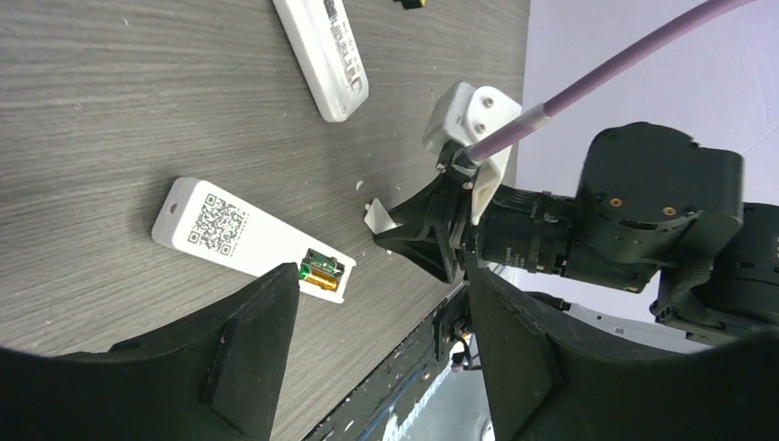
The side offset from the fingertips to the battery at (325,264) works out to 41 mm to the left.
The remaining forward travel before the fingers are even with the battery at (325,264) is 74 mm.
